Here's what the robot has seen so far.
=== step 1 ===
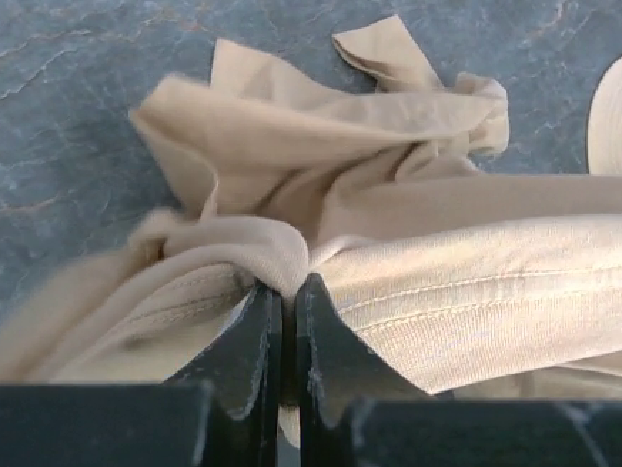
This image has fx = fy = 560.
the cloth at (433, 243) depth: 16.8 centimeters
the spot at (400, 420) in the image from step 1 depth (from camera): 3.3 centimeters
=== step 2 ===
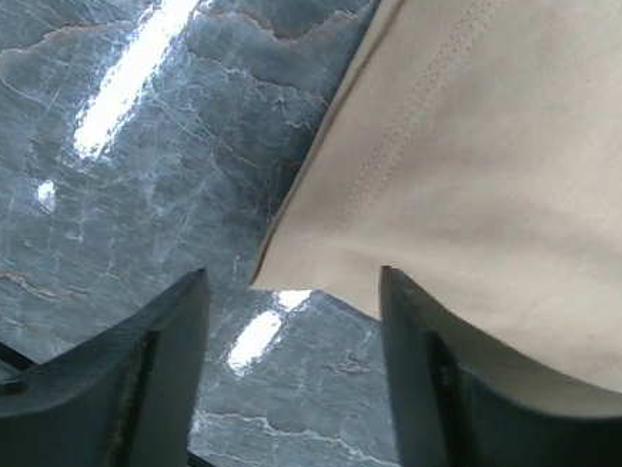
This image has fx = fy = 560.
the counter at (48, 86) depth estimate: 15.8 centimeters
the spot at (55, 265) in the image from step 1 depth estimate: 36.9 centimeters
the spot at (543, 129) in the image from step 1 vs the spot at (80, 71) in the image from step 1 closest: the spot at (80, 71) in the image from step 1
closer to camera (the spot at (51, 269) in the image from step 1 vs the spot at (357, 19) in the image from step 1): the spot at (51, 269) in the image from step 1
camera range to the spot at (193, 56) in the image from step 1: 42.4 centimeters
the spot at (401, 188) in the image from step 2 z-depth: 17.5 centimeters
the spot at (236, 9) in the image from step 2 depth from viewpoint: 15.4 centimeters
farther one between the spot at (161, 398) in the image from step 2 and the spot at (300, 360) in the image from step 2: the spot at (300, 360) in the image from step 2
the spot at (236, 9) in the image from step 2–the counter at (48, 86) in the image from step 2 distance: 5.9 centimeters
